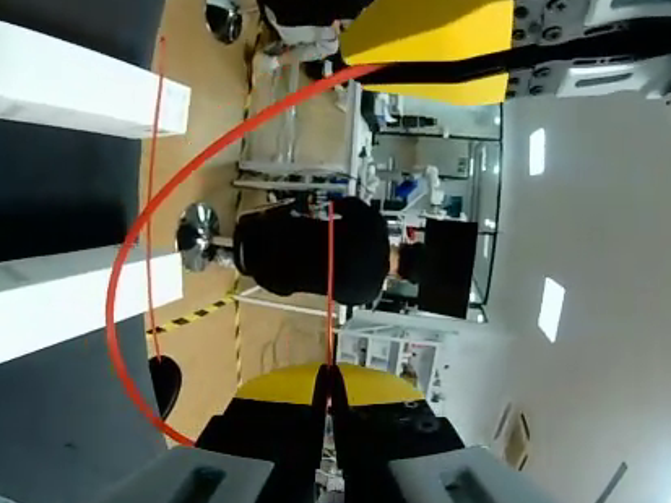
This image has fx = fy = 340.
1. How far is the point at <374, 104> from me, looking through this camera in metres? No need to be exact. Digits only.
1.8
2. Which object, the point at <520, 323> or the point at <121, 310>, has more distance to the camera?
point at <520, 323>
3. Note to self: check how much farther the point at <530, 213> is from the camera than the point at <142, 90>. Measure in metres. No need to be exact. Digits only.
3.9
4. Who's farther from the camera here, the point at <455, 64> or the point at <231, 297>?
point at <231, 297>
5. Give an estimate of the distance between the point at <520, 323> and the point at <121, 310>. Measure in metres. No need to be exact. Digits only.
4.7
